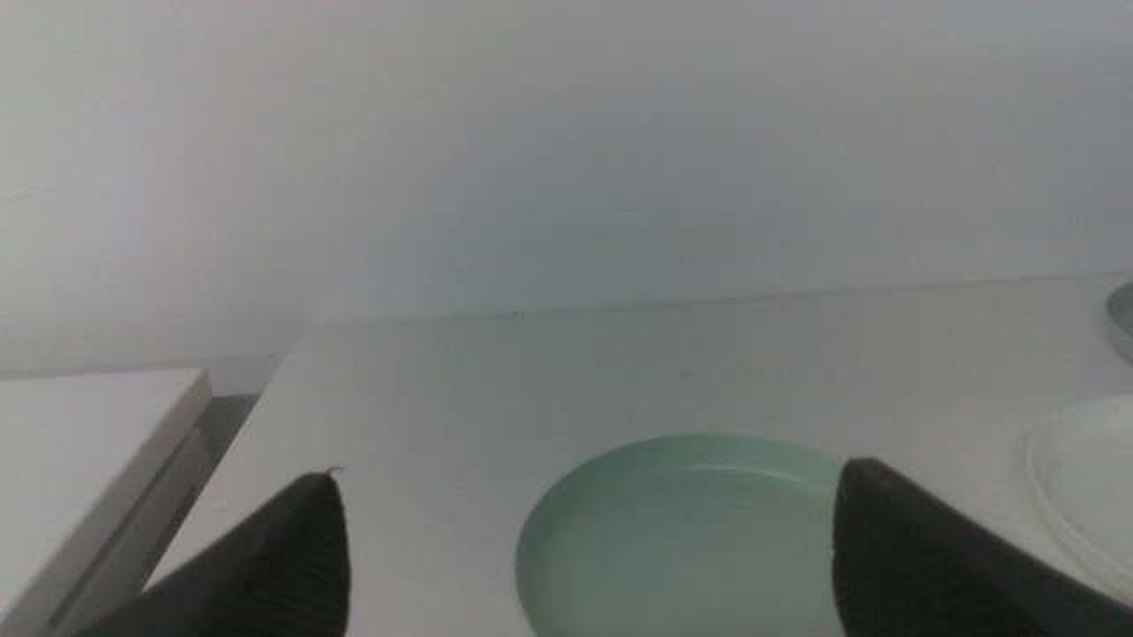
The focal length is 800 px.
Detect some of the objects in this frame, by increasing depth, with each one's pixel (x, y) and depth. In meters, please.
light green plate: [677, 535], 0.399 m
white plate: [1080, 460], 0.430 m
gray metal bowl: [1119, 305], 0.602 m

